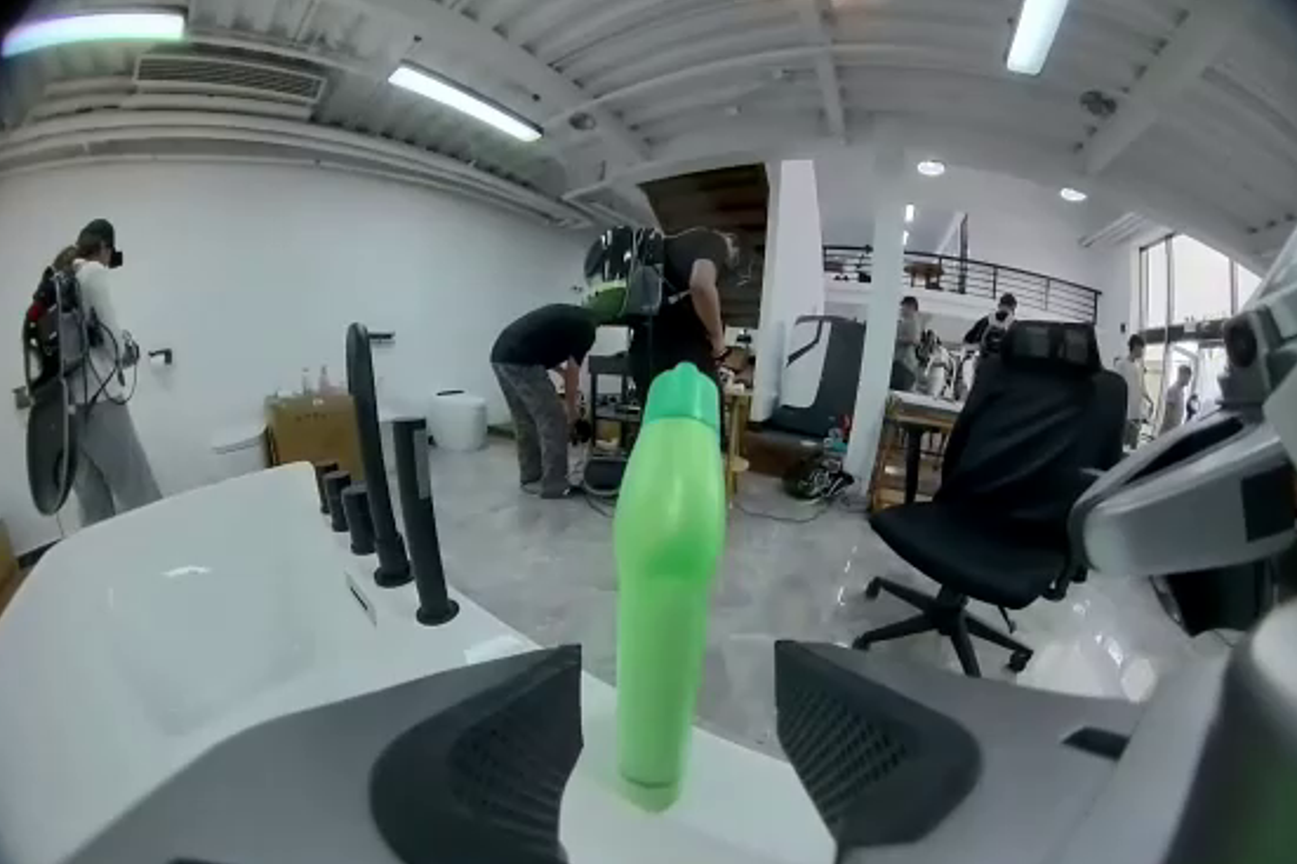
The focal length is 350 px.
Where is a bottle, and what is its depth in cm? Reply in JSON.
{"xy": [669, 512], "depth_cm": 11.9}
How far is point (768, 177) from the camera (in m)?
2.384
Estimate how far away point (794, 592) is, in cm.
133.1
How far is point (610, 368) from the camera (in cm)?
274.2
